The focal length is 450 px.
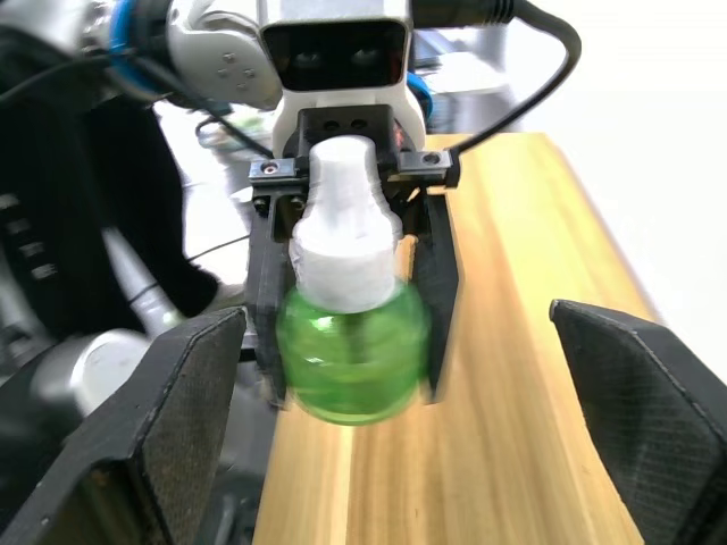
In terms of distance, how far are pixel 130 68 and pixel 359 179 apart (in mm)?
220

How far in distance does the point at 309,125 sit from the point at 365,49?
0.036 m

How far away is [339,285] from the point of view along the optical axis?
0.110 metres

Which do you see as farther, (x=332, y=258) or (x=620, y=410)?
(x=332, y=258)

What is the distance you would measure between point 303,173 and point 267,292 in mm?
43

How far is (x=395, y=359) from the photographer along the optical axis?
12.0cm

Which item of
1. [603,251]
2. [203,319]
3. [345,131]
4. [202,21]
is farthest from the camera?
[603,251]

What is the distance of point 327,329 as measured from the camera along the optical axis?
0.117 m

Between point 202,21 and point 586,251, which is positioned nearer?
point 202,21

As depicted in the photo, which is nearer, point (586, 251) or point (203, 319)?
point (203, 319)

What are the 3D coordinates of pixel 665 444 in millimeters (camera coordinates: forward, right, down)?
(66, 45, 26)

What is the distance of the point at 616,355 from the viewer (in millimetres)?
78

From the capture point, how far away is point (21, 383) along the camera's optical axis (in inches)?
12.45

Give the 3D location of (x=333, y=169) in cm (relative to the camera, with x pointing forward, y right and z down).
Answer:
(10.3, -0.7, -2.4)

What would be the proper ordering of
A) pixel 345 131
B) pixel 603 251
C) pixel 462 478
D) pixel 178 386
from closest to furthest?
pixel 178 386
pixel 345 131
pixel 462 478
pixel 603 251

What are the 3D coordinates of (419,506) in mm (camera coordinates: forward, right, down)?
(267, 34, 142)

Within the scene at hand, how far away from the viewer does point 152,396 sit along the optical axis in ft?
0.212

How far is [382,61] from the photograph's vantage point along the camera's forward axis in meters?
0.141

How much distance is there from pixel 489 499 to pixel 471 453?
1.15 inches

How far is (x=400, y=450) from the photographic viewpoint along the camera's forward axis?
0.965 ft

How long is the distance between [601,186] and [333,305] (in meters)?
0.501

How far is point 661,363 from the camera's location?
0.068 metres

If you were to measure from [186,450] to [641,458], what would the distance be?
0.073 metres
